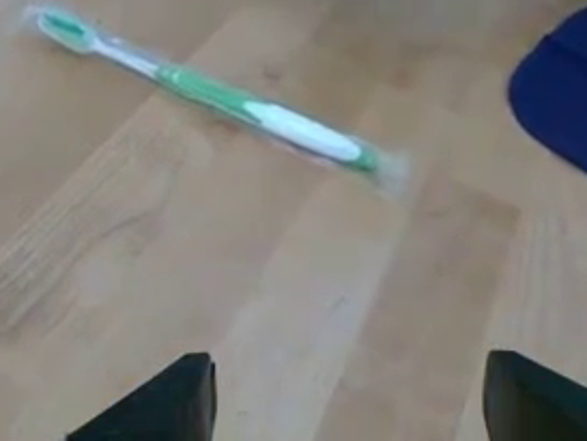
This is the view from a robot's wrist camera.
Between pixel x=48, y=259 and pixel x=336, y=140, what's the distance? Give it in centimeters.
14.6 centimeters
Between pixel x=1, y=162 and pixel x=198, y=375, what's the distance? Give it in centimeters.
23.7 centimeters
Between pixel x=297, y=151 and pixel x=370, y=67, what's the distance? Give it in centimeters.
9.0 centimeters
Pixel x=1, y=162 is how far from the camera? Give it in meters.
0.298 meters
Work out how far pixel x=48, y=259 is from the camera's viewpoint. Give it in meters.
0.271 meters
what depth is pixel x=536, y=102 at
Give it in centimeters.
40.8 centimeters
